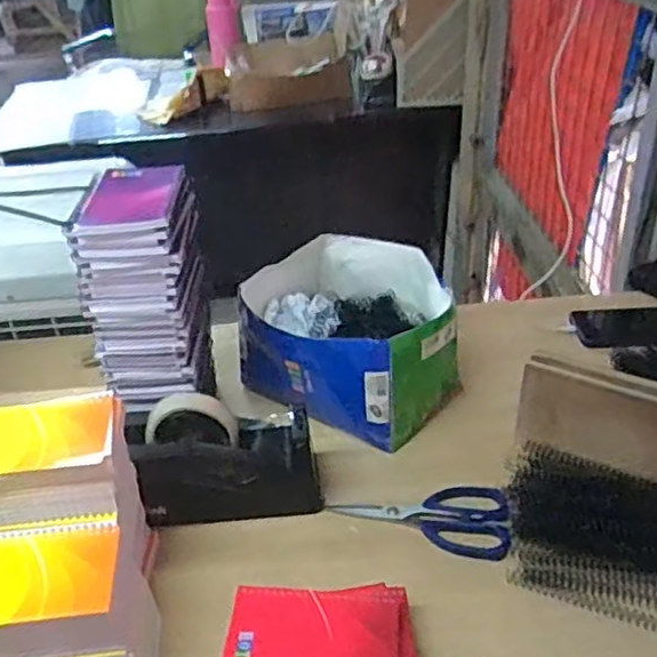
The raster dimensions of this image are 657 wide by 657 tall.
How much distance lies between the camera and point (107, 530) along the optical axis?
559 millimetres

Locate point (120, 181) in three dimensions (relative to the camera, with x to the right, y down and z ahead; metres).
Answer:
(-0.206, -0.145, 0.715)

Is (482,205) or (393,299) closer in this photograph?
(393,299)

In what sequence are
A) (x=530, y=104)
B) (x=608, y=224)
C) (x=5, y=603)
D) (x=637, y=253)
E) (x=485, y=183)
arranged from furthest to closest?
(x=485, y=183), (x=530, y=104), (x=608, y=224), (x=637, y=253), (x=5, y=603)

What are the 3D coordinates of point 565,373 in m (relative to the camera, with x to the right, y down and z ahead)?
(0.236, 0.045, 0.730)

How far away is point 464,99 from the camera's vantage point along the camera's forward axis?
224.0 centimetres

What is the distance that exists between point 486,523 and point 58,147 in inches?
83.17

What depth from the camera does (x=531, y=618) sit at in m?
0.614

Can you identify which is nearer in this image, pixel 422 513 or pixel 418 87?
pixel 422 513

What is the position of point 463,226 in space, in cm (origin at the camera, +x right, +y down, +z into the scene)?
(44.9, -33.8, 245.4)

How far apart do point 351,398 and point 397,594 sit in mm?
236

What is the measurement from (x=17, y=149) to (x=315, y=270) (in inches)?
74.47

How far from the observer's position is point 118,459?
574 mm

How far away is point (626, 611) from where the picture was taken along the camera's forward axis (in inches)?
24.17

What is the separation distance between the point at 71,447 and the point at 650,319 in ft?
3.011

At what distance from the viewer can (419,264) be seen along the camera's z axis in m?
0.912

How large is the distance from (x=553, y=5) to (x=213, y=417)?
1.311 meters

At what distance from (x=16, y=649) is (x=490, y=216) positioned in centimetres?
199.9

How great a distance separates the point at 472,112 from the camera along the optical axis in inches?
87.46

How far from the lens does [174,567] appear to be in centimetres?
66.9

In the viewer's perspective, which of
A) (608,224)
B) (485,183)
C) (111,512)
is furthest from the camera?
(485,183)

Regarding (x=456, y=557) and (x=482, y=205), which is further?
(x=482, y=205)

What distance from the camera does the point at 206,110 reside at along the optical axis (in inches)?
98.98
